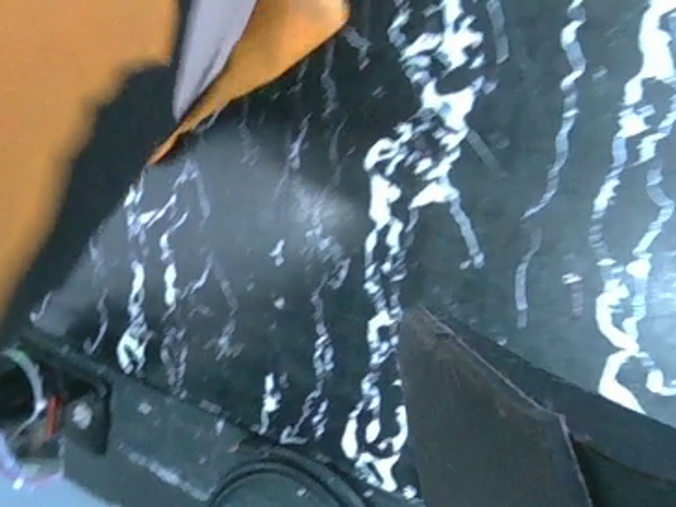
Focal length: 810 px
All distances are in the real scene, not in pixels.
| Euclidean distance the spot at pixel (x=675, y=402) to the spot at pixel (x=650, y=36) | 17.7 centimetres |
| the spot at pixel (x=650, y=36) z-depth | 39.4 centimetres |
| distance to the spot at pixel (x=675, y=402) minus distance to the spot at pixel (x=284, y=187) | -9.5 centimetres |
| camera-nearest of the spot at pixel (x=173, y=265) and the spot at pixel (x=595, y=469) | the spot at pixel (x=595, y=469) |
